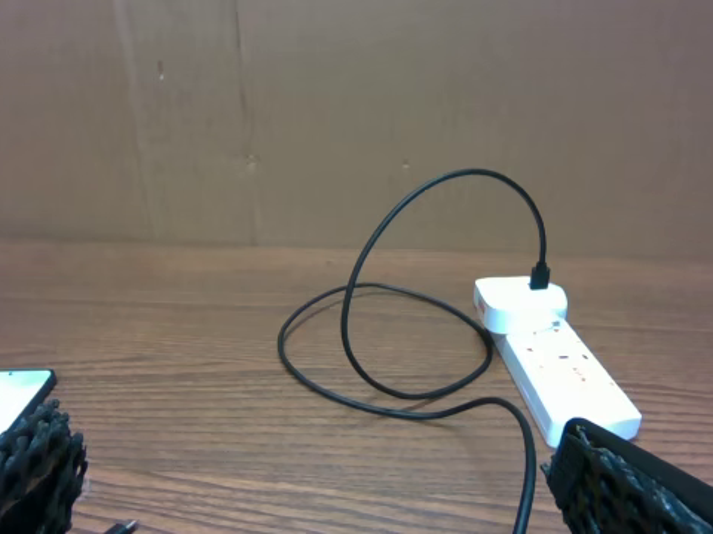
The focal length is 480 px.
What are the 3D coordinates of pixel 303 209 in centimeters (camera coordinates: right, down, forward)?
(-6.9, -7.4, 61.9)

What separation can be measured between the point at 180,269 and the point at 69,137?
23.1 cm

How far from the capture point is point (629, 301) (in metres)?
0.519

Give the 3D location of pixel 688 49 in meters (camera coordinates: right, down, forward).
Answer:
(0.342, -0.225, 0.516)

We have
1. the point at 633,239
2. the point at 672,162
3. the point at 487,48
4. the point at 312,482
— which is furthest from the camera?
the point at 633,239

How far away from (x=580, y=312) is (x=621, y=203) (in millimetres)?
178

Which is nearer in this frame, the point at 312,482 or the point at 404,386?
the point at 312,482

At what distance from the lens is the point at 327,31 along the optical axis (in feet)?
1.726

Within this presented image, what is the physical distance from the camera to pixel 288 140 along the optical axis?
0.581 m

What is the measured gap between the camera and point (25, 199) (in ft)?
2.092

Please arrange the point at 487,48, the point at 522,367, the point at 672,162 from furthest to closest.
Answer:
the point at 672,162 → the point at 487,48 → the point at 522,367

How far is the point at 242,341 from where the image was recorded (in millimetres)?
443

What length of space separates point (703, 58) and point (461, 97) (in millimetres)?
245

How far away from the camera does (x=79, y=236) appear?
2.157ft

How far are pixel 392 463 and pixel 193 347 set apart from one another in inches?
8.37

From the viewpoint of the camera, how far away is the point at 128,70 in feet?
1.820

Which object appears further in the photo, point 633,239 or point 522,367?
point 633,239

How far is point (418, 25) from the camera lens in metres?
0.520

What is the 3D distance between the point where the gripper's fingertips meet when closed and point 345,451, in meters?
0.252

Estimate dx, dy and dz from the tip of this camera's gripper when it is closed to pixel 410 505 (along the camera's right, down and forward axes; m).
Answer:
(0.039, 0.110, 0.198)

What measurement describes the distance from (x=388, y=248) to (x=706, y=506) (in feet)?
1.874

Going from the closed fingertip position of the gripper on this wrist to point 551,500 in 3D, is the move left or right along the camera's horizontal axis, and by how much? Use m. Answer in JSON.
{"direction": "right", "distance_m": 0.125}

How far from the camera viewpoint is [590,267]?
591mm

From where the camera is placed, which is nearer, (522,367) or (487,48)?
(522,367)

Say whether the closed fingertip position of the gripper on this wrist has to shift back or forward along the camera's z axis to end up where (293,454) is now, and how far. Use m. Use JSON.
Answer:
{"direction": "forward", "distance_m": 0.231}

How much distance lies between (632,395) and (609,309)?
139mm

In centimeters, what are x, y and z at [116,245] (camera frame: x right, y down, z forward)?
(-33.1, -3.0, 64.2)
